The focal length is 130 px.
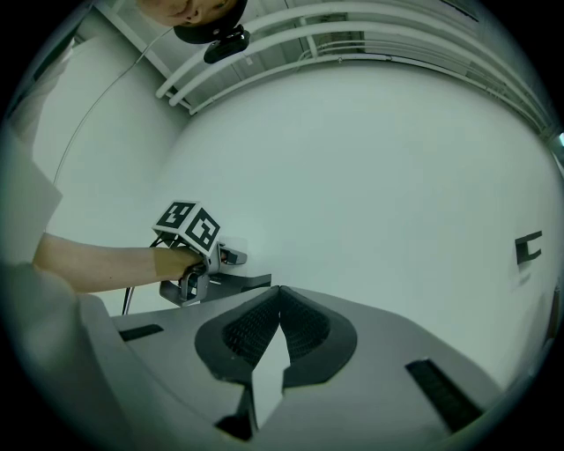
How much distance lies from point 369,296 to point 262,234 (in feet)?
1.007

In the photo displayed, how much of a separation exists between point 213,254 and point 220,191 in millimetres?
357

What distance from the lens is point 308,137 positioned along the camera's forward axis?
1.429 ft

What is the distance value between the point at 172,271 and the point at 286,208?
301 mm

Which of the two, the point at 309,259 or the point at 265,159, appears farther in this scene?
the point at 265,159

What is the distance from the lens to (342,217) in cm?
31.3

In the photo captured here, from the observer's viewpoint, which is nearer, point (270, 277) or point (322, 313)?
point (322, 313)

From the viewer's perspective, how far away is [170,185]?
0.689 metres

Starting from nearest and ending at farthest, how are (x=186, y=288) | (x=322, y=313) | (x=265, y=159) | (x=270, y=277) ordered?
(x=322, y=313) → (x=186, y=288) → (x=270, y=277) → (x=265, y=159)

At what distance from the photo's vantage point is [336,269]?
281mm

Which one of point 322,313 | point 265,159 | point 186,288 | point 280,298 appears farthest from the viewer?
point 265,159

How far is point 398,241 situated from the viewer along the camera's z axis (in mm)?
250

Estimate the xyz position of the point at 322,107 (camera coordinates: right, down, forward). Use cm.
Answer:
(17.7, -53.0, 47.8)

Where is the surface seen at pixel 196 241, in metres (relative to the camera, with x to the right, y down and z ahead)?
(-0.132, 0.027, 0.179)

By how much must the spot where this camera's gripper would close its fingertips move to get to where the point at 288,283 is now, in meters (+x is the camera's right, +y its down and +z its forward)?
(0.018, 0.090, 0.197)

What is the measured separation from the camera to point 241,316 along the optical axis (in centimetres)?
6.4

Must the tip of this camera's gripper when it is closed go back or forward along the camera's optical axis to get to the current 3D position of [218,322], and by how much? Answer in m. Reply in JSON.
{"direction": "back", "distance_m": 0.051}

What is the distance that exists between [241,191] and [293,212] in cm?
21.5

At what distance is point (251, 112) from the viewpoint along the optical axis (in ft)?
2.166

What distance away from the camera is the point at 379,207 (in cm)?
28.8

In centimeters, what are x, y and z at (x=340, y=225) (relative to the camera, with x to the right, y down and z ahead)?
(13.7, 0.3, 30.9)

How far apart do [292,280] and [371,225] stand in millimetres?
229

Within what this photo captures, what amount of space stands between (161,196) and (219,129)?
0.583 metres

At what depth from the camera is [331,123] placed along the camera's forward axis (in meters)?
0.426

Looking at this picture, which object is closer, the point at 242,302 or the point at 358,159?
the point at 242,302

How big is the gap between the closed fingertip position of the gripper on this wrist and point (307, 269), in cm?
21.2

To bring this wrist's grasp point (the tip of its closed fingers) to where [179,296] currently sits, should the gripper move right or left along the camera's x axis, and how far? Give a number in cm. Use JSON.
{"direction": "left", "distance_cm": 17.5}
